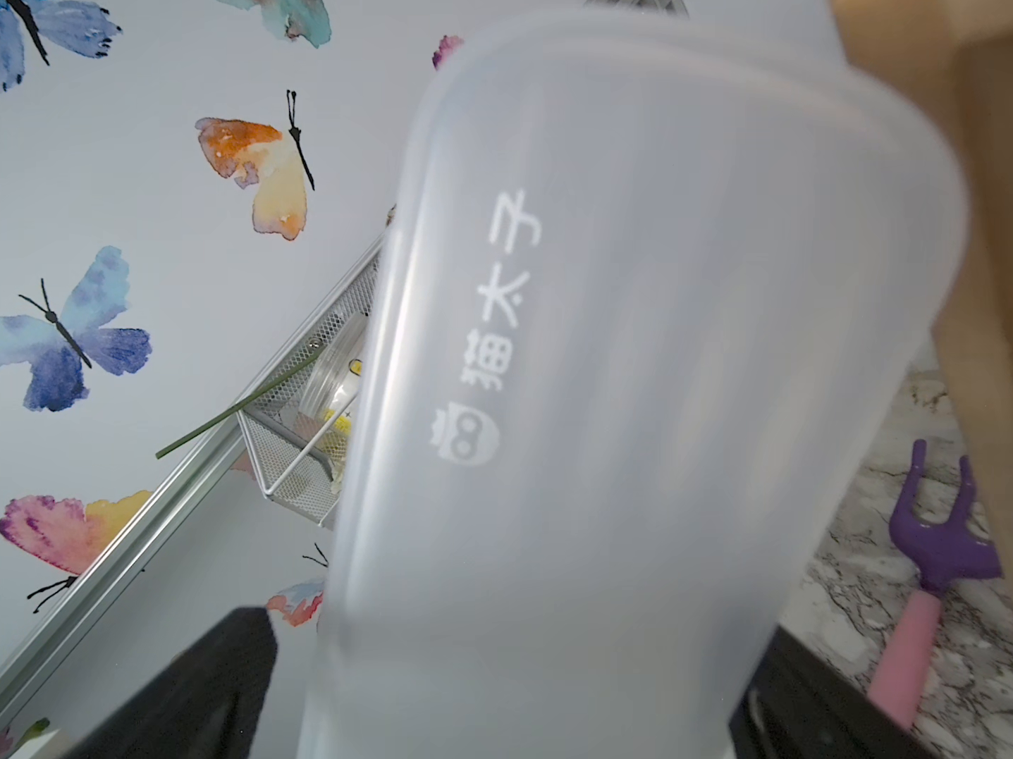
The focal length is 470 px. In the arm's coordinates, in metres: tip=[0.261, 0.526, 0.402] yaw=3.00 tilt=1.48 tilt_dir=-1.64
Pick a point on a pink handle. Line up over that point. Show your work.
Pink handle: pixel (905, 662)
Where the gripper would land: (481, 637)
Error right in the picture ≈ 0.077 m
Error up in the picture ≈ 0.117 m, ignoring height (the point only appears below the landing spot because of the viewpoint)
Picture right, in the arm's axes = (cos(yaw), sin(yaw)) = (cos(3.00), sin(3.00)) = (-0.990, 0.141)
Picture up, in the arm's axes = (-sin(yaw), cos(yaw)) = (-0.141, -0.990)
Move = error right × picture right + error up × picture up = 0.077 × (-0.990, 0.141) + 0.117 × (-0.141, -0.990) = (-0.093, -0.105) m
Goal = tip + move = (0.261, 0.526) + (-0.093, -0.105) = (0.168, 0.421) m
Length of the move = √((-0.093)² + (-0.105)²) = 0.140 m
Lined up before moving (within 0.02 m)? 0.140 ≥ 0.02, so no
